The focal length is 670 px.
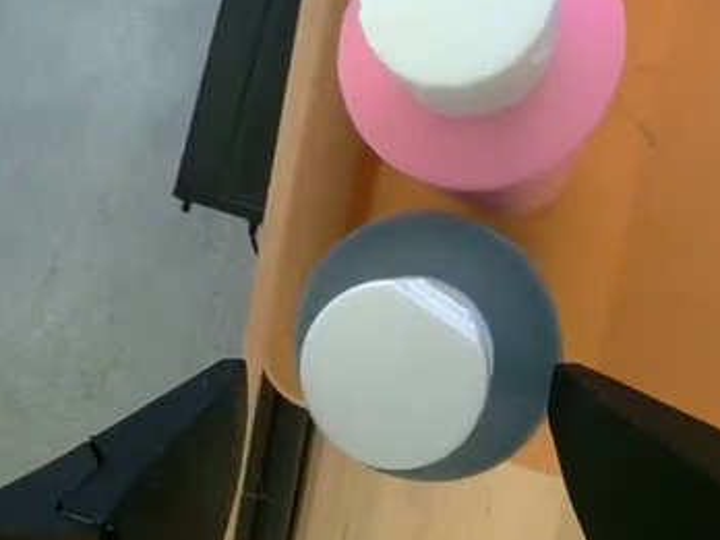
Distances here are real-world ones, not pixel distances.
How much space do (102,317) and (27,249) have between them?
218 mm

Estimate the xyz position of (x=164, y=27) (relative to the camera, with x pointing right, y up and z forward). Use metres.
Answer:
(-0.360, 0.444, 1.214)

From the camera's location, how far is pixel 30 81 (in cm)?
129.4

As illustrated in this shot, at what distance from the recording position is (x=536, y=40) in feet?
0.287

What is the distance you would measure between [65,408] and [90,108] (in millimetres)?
590

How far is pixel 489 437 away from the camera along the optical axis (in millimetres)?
106

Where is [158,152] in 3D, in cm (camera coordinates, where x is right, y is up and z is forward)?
(-37.5, 21.8, 122.7)

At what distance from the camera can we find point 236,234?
46.86 inches

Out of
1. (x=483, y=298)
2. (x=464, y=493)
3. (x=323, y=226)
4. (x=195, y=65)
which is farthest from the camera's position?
(x=195, y=65)

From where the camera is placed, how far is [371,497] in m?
0.265

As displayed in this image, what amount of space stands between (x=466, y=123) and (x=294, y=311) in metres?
0.115

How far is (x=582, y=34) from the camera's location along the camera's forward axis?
0.107m

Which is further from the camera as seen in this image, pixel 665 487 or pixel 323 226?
pixel 323 226

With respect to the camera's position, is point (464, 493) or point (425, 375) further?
point (464, 493)

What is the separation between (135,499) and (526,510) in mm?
216

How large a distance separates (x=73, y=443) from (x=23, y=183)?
52.9 centimetres

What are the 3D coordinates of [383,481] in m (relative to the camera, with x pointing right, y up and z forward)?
(0.009, -0.083, 0.263)

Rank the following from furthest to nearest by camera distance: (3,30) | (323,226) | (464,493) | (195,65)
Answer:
(3,30) > (195,65) > (464,493) > (323,226)

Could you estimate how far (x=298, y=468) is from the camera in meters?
0.264

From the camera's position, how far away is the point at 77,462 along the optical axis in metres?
0.068

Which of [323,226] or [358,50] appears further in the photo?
[323,226]

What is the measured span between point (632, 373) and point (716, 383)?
2.7 cm

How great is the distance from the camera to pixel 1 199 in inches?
52.12
